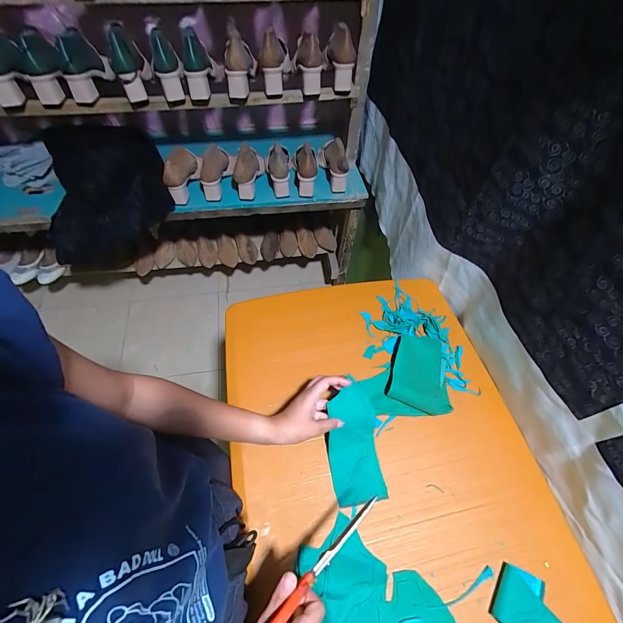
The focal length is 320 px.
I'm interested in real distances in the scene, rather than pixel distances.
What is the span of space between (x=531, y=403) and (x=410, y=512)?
0.838 ft

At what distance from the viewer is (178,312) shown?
141.9 cm

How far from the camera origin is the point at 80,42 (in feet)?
2.228

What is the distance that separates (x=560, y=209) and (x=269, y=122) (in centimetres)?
109.8

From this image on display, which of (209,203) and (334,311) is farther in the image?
(209,203)

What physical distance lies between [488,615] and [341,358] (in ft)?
1.327

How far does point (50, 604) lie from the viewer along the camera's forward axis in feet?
0.534

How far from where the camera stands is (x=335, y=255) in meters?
1.386

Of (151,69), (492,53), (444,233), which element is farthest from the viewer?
(151,69)

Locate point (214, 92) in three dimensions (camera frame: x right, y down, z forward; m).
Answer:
(-0.238, -0.536, 0.788)

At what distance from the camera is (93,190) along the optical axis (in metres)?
0.865

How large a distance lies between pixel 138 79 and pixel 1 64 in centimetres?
26.9

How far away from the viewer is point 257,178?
97.5cm

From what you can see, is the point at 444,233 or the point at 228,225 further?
the point at 228,225

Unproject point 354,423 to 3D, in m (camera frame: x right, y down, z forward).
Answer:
(0.069, 0.179, 0.517)

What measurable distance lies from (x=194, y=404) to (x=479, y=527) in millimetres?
452

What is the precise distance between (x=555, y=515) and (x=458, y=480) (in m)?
0.149

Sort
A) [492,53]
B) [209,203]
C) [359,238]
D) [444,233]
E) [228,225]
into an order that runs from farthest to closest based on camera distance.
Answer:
1. [228,225]
2. [359,238]
3. [209,203]
4. [444,233]
5. [492,53]

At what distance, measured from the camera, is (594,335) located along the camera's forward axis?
0.384m

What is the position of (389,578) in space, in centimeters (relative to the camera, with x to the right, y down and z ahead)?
(10.6, 36.4, 43.8)

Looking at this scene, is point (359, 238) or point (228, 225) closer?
point (359, 238)

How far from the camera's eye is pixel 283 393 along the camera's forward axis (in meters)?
0.567

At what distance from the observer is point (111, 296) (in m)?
1.399
